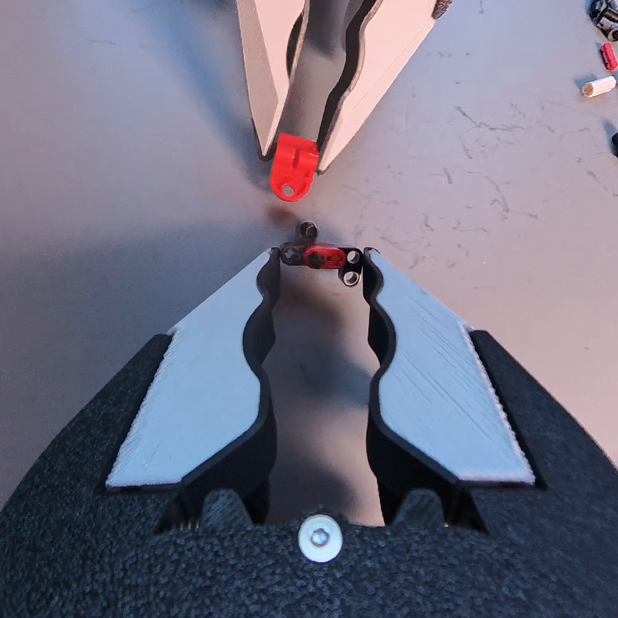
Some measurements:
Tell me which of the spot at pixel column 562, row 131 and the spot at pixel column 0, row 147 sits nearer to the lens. spot at pixel column 0, row 147
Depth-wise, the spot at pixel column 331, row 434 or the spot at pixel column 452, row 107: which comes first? spot at pixel column 331, row 434
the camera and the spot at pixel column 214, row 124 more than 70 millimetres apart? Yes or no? Yes
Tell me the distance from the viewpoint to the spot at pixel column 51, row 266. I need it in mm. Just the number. 147
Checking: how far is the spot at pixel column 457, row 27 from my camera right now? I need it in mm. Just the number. 195
